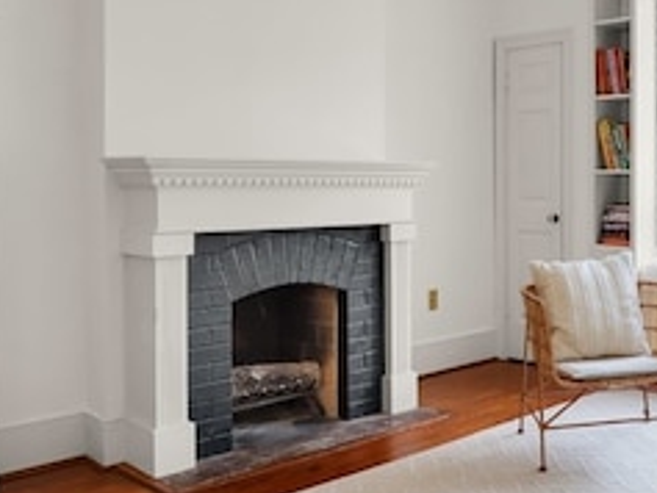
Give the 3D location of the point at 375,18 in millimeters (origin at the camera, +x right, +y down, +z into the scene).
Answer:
(243, -1140, 4395)

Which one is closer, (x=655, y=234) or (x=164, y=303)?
(x=164, y=303)

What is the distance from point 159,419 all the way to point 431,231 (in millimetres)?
2016

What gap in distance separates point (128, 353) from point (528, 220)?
243cm

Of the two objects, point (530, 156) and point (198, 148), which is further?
point (530, 156)

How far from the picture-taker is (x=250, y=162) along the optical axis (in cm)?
369

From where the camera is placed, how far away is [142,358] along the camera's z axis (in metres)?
3.68

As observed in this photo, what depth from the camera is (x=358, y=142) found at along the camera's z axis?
14.4 feet

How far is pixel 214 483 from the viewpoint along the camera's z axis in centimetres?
350

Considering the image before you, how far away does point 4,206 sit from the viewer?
3637 millimetres

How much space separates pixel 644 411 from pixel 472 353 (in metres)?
1.52

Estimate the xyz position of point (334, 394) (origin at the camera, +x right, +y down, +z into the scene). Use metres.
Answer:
(0.05, 0.69, 4.29)

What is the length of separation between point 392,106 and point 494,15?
100 cm

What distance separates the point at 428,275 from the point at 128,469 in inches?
78.8

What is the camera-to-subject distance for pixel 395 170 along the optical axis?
4181mm

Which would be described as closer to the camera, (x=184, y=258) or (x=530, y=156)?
(x=184, y=258)

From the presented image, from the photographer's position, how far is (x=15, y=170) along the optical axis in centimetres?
365

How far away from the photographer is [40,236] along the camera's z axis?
3.72m

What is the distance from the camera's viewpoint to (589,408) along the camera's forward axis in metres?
4.08

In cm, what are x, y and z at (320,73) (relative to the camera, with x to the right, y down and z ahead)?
(-2, -82, 422)

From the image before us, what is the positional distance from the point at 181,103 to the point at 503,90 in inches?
86.4
